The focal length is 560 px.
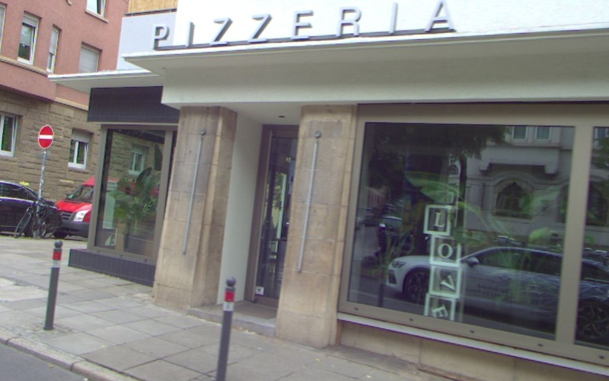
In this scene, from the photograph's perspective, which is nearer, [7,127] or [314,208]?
[314,208]

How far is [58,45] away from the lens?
74.2 ft

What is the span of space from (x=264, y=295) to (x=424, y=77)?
361cm

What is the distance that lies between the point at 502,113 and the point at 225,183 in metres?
3.41

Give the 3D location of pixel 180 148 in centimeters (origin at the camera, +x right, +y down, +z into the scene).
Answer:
(-166, -53, 733)

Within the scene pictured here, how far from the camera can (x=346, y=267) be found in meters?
6.24

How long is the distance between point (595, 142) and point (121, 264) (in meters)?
6.48

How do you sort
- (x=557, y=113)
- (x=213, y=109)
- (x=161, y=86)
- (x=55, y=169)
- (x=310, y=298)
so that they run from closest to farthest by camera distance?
(x=557, y=113) → (x=310, y=298) → (x=213, y=109) → (x=161, y=86) → (x=55, y=169)

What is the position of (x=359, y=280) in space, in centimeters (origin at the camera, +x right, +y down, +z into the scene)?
(64, 103, 671)

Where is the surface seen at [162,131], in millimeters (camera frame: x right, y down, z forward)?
(-2215, -889, 8554)

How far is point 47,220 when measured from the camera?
14131 millimetres

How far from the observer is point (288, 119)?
7.51 m

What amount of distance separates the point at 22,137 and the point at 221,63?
59.2 ft

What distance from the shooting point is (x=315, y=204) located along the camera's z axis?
6382 mm

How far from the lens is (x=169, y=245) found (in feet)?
23.4

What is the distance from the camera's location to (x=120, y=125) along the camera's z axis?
8944 millimetres

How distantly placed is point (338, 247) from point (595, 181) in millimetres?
2530

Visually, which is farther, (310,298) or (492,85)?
(310,298)

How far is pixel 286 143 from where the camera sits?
8.80 m

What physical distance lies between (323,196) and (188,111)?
2.27 m

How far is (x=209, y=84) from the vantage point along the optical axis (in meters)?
7.09

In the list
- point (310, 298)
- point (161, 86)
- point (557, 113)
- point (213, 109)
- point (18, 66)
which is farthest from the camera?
point (18, 66)

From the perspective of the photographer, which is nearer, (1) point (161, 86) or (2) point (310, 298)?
(2) point (310, 298)
